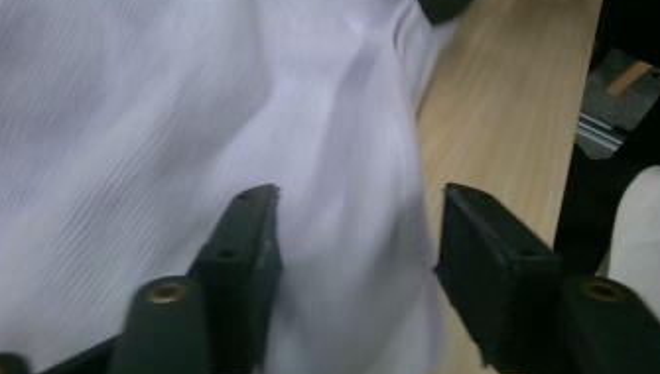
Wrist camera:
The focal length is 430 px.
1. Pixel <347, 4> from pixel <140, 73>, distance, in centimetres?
The distance is about 10 centimetres.
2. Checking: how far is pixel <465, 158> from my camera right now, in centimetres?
21 centimetres.
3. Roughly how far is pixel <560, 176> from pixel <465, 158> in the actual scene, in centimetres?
roughly 5 centimetres
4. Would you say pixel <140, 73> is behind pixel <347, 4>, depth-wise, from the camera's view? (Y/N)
N.
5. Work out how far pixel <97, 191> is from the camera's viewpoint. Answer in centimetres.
Approximately 13 centimetres.
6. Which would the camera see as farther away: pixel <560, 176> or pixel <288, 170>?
Pixel <560, 176> is more distant.
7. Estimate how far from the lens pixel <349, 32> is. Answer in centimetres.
It's roughly 20 centimetres from the lens.
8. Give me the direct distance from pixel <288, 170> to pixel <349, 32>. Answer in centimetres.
8 centimetres or so.
